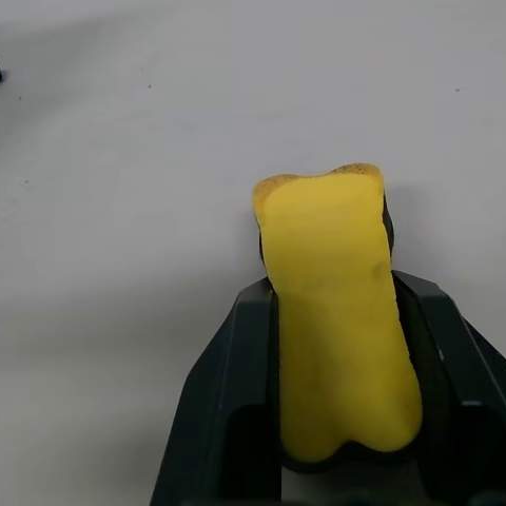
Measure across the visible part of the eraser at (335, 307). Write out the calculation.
True size ≈ 6.1 cm
Edges: (317, 175), (354, 441)
Size in pixels = √((354 − 317)² + (441 − 175)²) = 269 px
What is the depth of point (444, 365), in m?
0.065
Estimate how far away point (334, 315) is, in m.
0.082
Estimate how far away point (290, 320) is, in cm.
8.4
